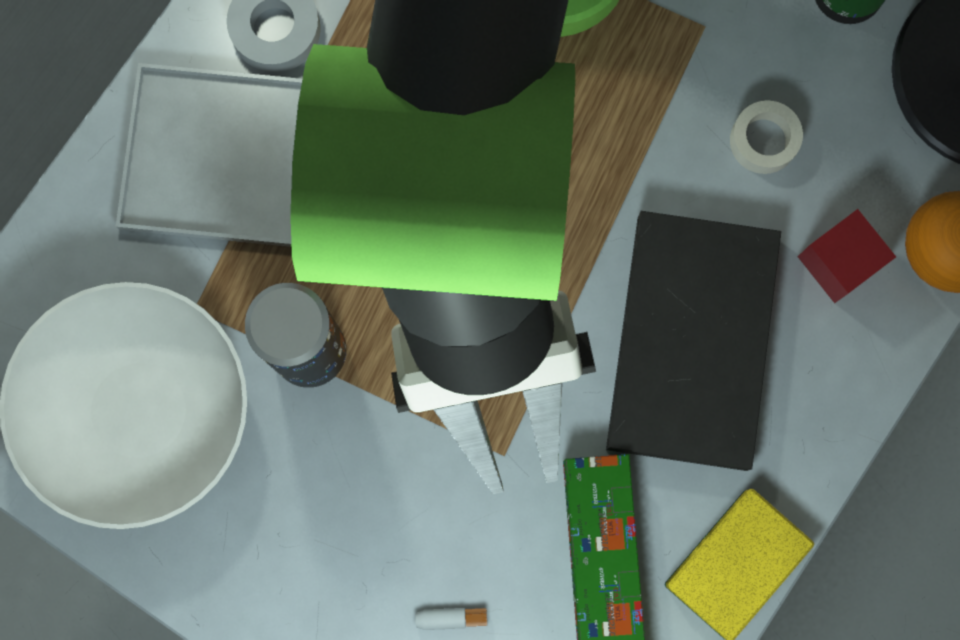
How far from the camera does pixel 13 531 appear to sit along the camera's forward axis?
1723mm

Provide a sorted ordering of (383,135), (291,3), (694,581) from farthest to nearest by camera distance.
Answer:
(291,3), (694,581), (383,135)

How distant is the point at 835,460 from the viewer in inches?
42.77

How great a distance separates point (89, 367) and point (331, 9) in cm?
31.3

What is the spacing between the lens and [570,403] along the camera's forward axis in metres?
1.09

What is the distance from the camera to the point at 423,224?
20.36 inches

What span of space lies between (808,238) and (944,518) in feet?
2.40

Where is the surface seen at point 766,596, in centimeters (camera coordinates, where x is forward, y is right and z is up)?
(104.7, 19.4, -18.7)

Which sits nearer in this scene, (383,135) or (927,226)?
(383,135)

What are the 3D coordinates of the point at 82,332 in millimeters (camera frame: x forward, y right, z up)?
(1081, -278, -9)

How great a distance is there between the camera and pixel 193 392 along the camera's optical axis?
1.09 metres

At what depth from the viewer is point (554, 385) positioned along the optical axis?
2.237 ft

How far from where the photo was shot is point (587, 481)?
104.8 cm

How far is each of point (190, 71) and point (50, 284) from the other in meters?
0.18

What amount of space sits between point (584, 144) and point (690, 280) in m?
0.13

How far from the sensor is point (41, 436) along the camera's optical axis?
107.0 centimetres

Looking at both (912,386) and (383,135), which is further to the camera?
(912,386)
